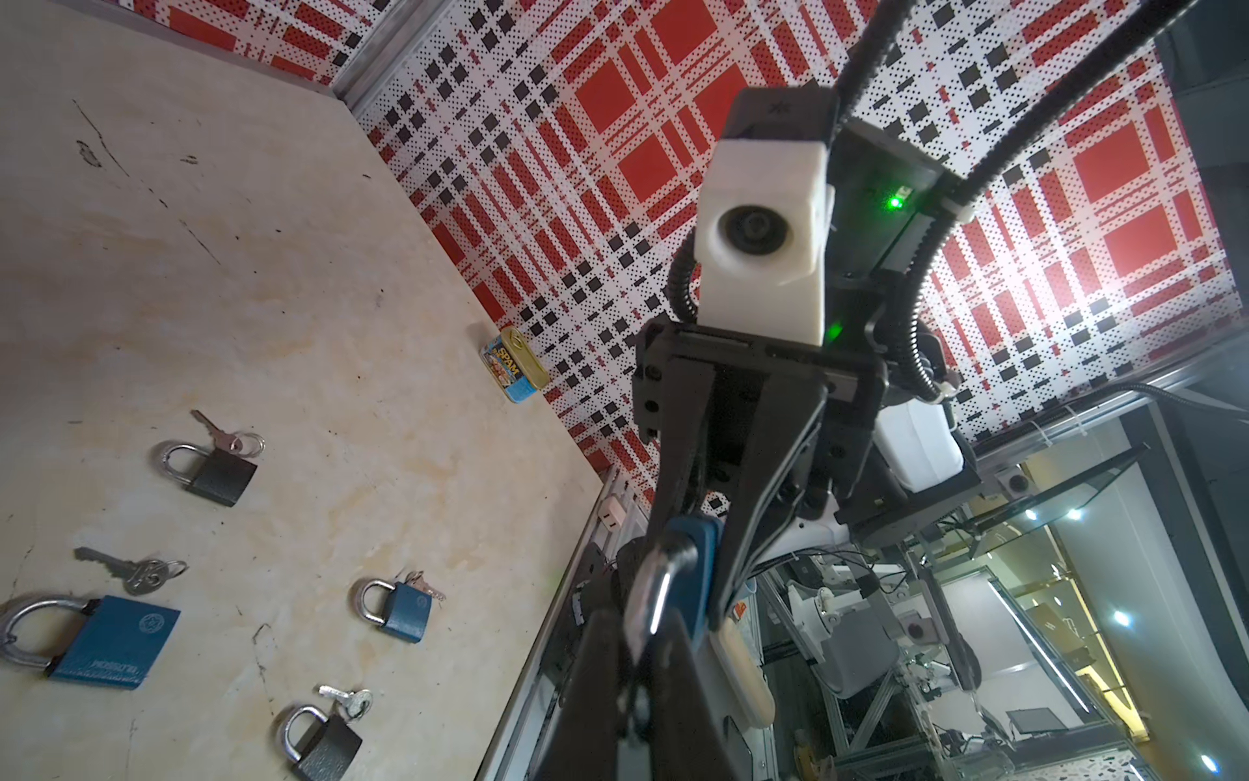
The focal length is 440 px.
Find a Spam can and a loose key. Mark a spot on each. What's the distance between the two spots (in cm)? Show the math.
Spam can: at (514, 365), depth ≈ 64.8 cm
Loose key: at (129, 571), depth ≈ 25.7 cm
Gap in the image plane ≈ 17.7 cm
Depth gap = 64.8 - 25.7 = 39.1 cm
Distance = √(gap in the image plane² + depth gap²) = √(17.7² + 39.1²) = 42.9 cm
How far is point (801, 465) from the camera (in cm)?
17.4
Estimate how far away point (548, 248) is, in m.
0.75
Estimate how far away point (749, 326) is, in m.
0.18
